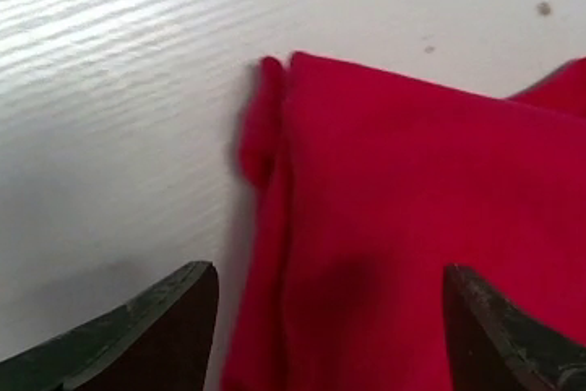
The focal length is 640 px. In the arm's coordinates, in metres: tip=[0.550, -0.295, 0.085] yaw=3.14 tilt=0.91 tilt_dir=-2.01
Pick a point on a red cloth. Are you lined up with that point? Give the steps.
Red cloth: pixel (580, 192)
Spot straight below the gripper: (258, 250)
Gap right in the picture ≈ 0.112 m
Gap up in the picture ≈ 0.015 m
Picture right, in the arm's axes = (cos(yaw), sin(yaw)) = (cos(3.14), sin(3.14)) = (-1.000, 0.002)
Picture up, in the arm's axes = (-sin(yaw), cos(yaw)) = (-0.002, -1.000)
Move = gap right · picture right + gap up · picture up = 0.112 · (-1.000, 0.002) + 0.015 · (-0.002, -1.000) = (-0.112, -0.015) m
New position = tip + move = (0.550, -0.295) + (-0.112, -0.015) = (0.438, -0.310) m
Distance to move = √((-0.112)² + (-0.015)²) = 0.113 m
Lined up (within 0.02 m)? 0.113 ≥ 0.02, so no
